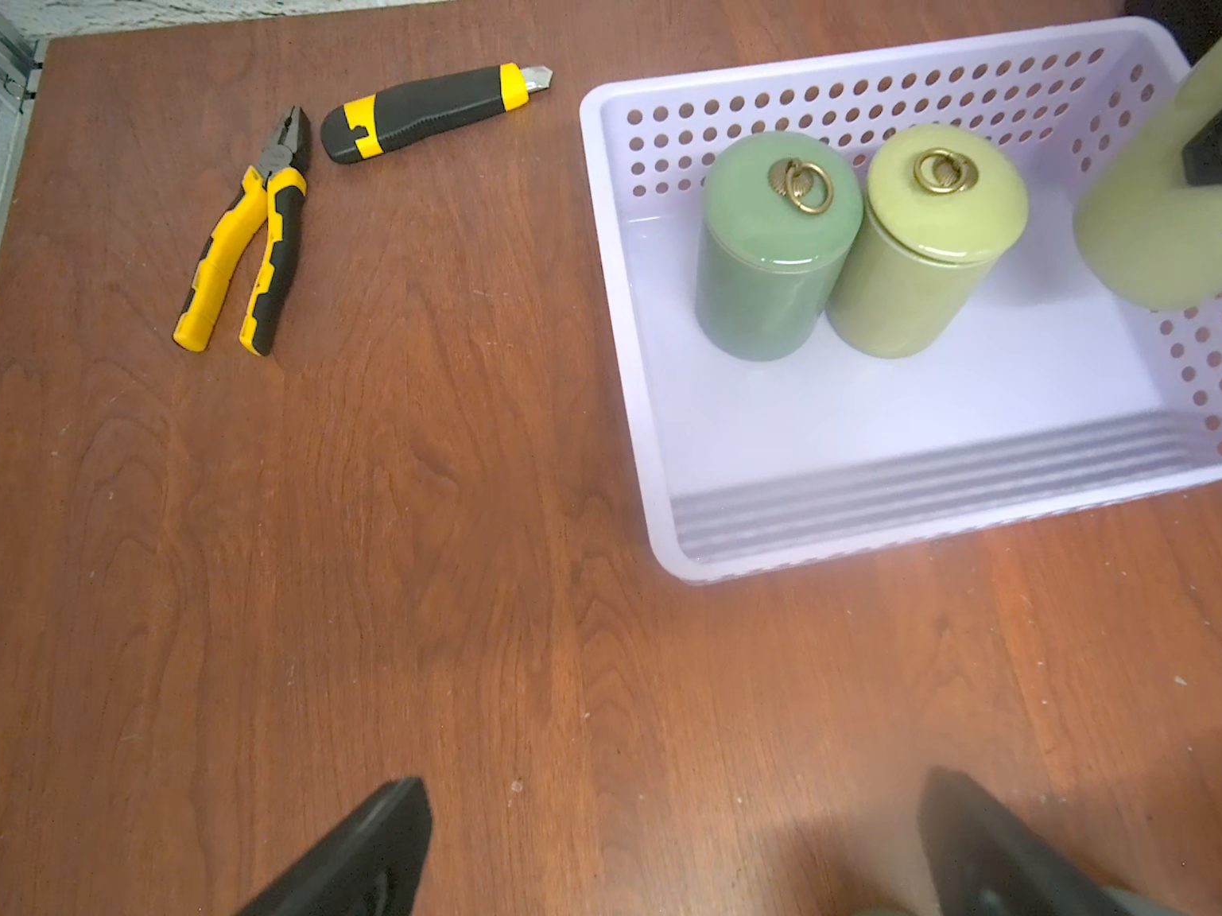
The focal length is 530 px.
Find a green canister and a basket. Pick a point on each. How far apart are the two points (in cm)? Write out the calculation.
Green canister: at (783, 203), depth ≈ 25.5 cm
Basket: at (1069, 402), depth ≈ 32.7 cm
Difference in the image plane ≈ 20.5 cm
Depth difference = 32.7 - 25.5 = 7.2 cm
Straight-line distance = sqrt(difference in the image plane^2 + depth difference^2) = sqrt(20.5^2 + 7.2^2) = 21.7 cm
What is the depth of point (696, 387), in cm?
32.7
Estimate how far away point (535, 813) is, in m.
0.262
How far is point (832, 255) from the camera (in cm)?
25.9
